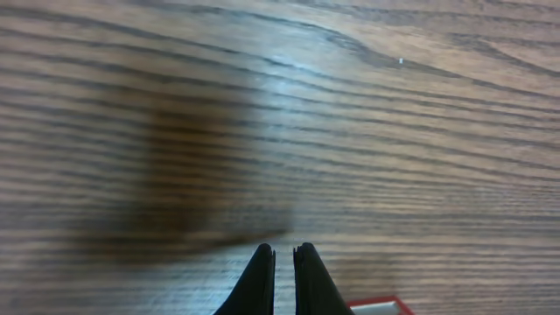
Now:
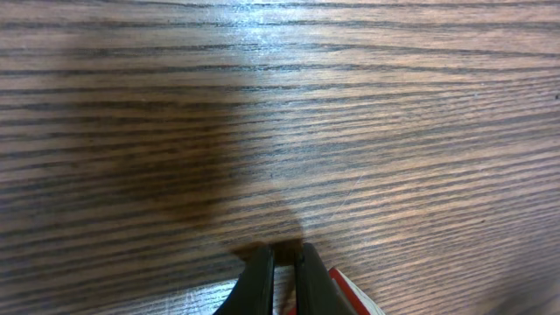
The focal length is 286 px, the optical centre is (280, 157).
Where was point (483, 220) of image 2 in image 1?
[501, 299]
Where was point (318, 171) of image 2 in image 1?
[373, 233]
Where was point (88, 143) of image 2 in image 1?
[215, 184]
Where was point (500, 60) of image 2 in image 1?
[526, 169]
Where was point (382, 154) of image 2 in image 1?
[424, 228]
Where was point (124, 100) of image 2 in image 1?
[248, 157]
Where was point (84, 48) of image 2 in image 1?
[232, 118]
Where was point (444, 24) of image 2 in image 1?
[486, 136]
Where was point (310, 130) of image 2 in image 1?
[372, 200]
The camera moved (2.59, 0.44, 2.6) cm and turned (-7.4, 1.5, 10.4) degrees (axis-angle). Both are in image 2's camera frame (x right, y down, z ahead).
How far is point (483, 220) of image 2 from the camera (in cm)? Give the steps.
Match in image 1: (501, 299)
Lens distortion: small
Corrected for the turn = (501, 299) rotated by (7.4, -1.5, -10.4) degrees = (497, 215)
Parallax in x = 497 − 483 = 14 px
Pixels from centre = 497 − 280 = 217 px
Depth = (focal length × move right − pixels from centre × move ahead) / parallax = (286 × 2.59 − 217 × 2.6) / 14 = (740.74 − 564.2) / 14 = 176.54 / 14 = 12.6 cm
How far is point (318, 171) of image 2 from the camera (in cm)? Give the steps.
Match in image 1: (373, 233)
Lens distortion: small
Corrected for the turn = (373, 233) rotated by (7.4, -1.5, -10.4) degrees = (371, 178)
Parallax in x = 371 − 318 = 53 px
Pixels from centre = 371 − 280 = 91 px
Depth = (focal length × move right − pixels from centre × move ahead) / parallax = (286 × 2.59 − 91 × 2.6) / 53 = (740.74 − 236.6) / 53 = 504.14 / 53 = 9.5 cm
